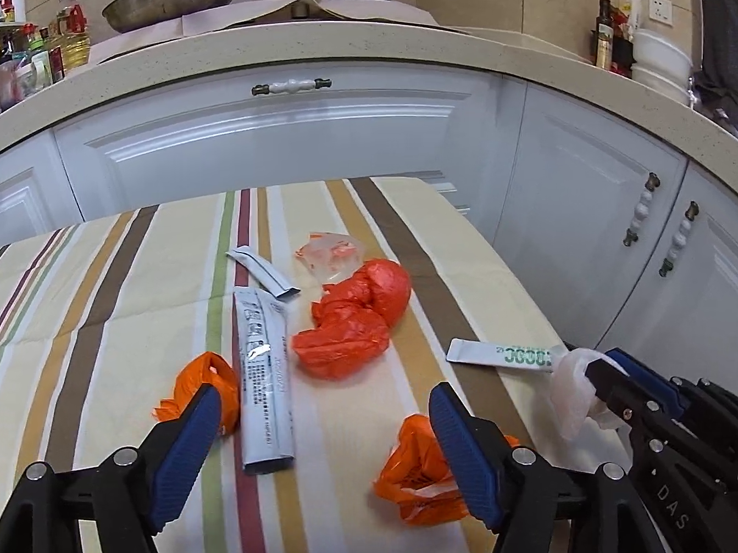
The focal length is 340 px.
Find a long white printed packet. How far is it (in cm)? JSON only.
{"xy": [265, 402], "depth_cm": 16.8}
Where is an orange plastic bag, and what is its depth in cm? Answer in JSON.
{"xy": [207, 369], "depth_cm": 17.1}
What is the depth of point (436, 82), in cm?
48.3
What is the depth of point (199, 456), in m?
0.09
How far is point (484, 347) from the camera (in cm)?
21.1
